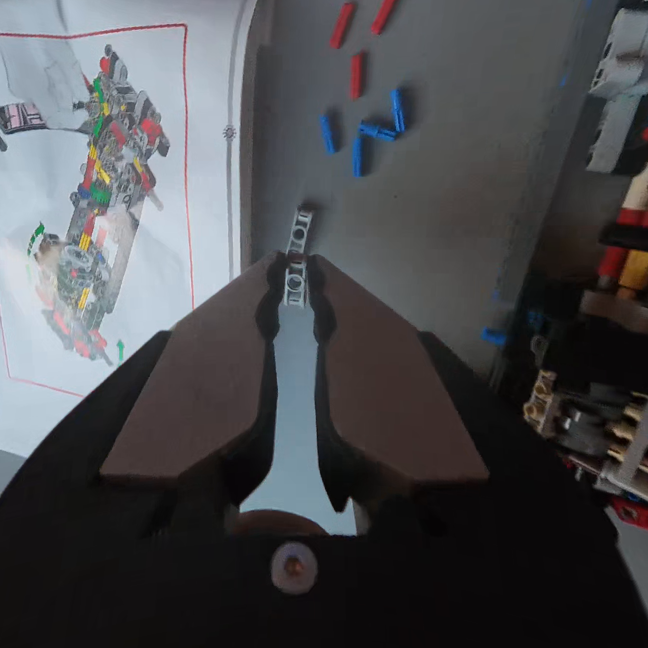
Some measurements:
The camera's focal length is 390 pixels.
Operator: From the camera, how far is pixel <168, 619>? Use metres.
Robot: Relative to the camera, pixel <168, 619> sits at a depth of 0.047 m.
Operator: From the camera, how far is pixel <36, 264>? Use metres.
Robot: Relative to the camera, pixel <36, 264> sits at a depth of 0.204 m.
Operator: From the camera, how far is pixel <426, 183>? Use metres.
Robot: Relative to the camera, pixel <426, 183> sits at a depth of 0.163 m.
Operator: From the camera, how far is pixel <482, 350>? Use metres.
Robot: Relative to the camera, pixel <482, 350> sits at a depth of 0.179 m.
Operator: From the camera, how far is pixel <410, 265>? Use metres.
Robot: Relative to the camera, pixel <410, 265> sits at a depth of 0.175 m.
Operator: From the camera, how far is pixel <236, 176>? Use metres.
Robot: Relative to the camera, pixel <236, 176> sits at a depth of 0.153 m.
